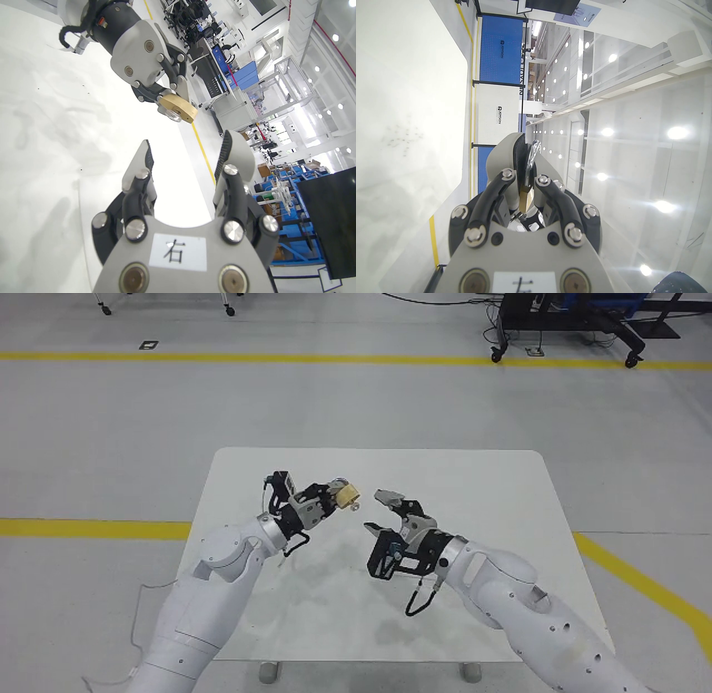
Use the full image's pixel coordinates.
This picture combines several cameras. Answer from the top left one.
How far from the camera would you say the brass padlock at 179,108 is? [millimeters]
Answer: 166 millimeters or so.
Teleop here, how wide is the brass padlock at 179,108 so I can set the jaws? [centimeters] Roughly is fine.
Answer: I'd estimate 2 centimeters.
